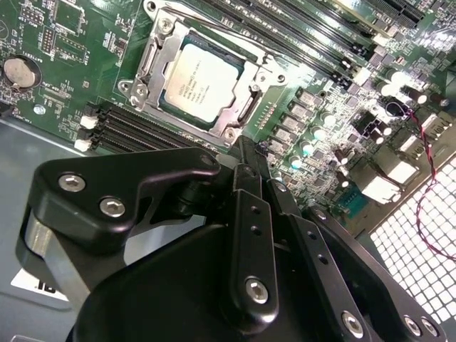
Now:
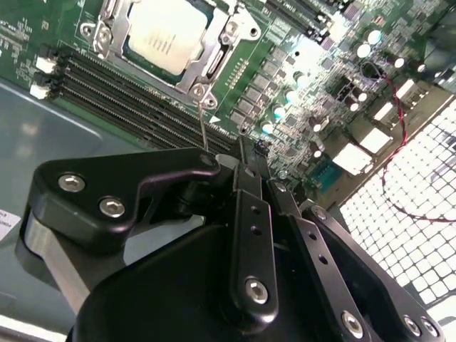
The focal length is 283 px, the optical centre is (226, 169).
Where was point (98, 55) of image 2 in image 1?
[135, 108]
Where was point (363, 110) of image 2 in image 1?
[387, 141]
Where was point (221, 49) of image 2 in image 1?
[251, 96]
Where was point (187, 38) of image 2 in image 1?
[219, 88]
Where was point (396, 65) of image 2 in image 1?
[419, 102]
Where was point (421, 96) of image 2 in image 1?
[445, 128]
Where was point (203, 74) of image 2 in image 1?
[234, 119]
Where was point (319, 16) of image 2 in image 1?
[343, 62]
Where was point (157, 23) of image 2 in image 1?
[191, 78]
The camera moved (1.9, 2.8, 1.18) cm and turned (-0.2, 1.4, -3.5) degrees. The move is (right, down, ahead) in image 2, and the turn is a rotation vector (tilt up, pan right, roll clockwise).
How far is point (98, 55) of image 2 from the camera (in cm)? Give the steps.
Same point in image 1: (135, 108)
Lens distortion: small
With the camera's turn undone = (135, 108) rotated by (0.2, -1.4, 3.5) degrees = (131, 101)
Shift in y = 101 - 55 = 46 px
Pixels from centre = 101 - 169 = -68 px
Depth = (focal length × move down - pixels from centre × move ahead) / shift = (283 × 2.8 - (-68) × 1.18) / 46 = (792.4 - (-80.24)) / 46 = 872.64 / 46 = 19.0 cm
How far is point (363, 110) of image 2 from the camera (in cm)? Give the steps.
Same point in image 1: (387, 141)
Lens distortion: small
With the camera's turn undone = (387, 141) rotated by (0.2, -1.4, 3.5) degrees = (379, 150)
Shift in y = 150 - 110 = 40 px
Pixels from centre = 150 - 169 = -19 px
Depth = (focal length × move down - pixels from centre × move ahead) / shift = (283 × 2.8 - (-19) × 1.18) / 40 = (792.4 - (-22.42)) / 40 = 814.82 / 40 = 20.4 cm
